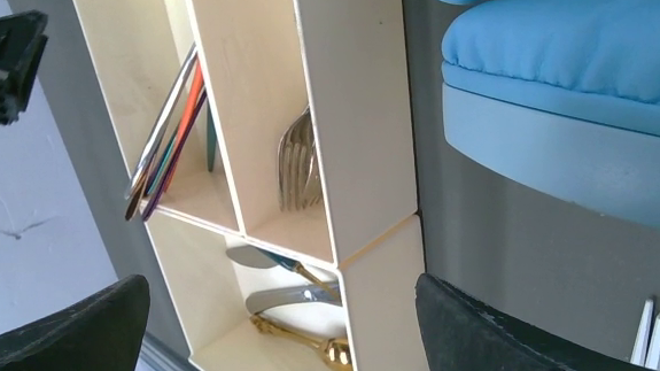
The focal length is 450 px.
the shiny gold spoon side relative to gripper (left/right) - Right.
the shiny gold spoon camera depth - 35.0 centimetres.
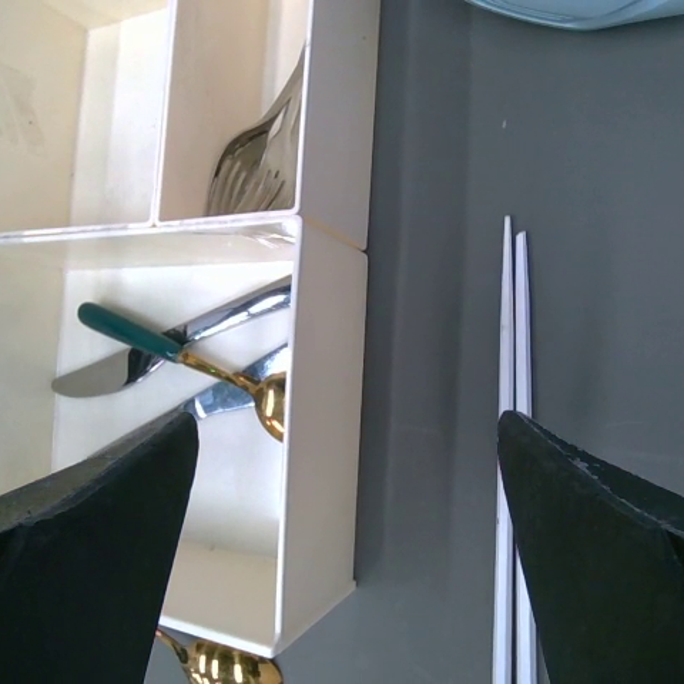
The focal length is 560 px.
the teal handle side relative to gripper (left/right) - Left.
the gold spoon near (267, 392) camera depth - 28.3 centimetres.
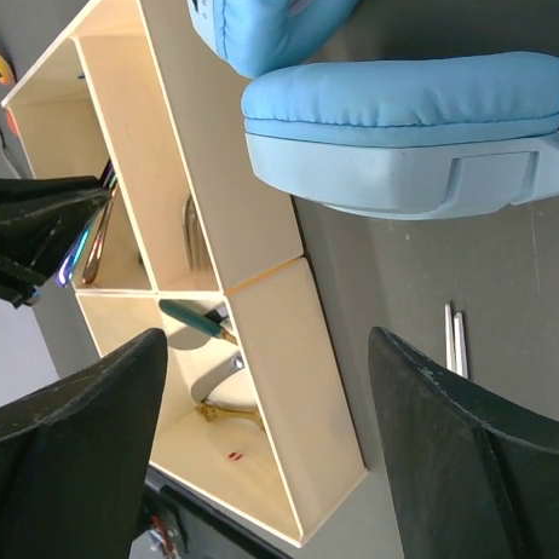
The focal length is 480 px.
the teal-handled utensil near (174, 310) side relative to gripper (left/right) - Left.
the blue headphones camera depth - 13.4 centimetres.
